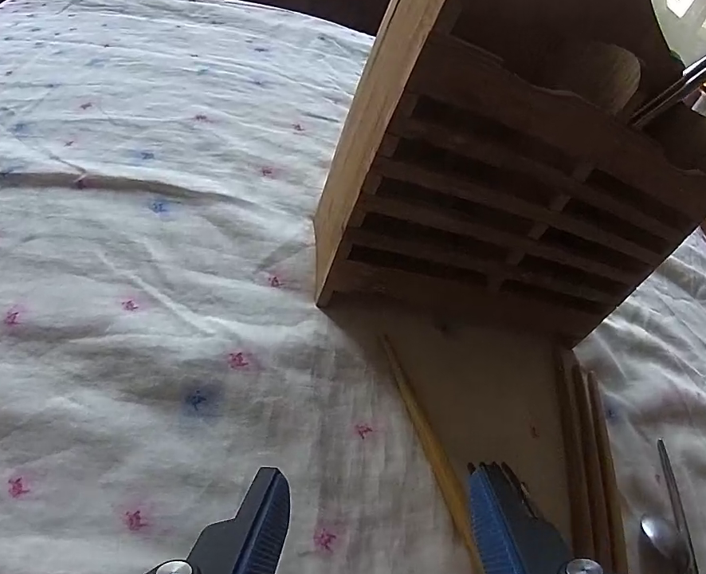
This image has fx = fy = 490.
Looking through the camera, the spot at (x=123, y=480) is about 125mm away.
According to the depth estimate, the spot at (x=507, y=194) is 162mm from the camera.
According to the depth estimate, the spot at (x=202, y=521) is 125mm from the camera.
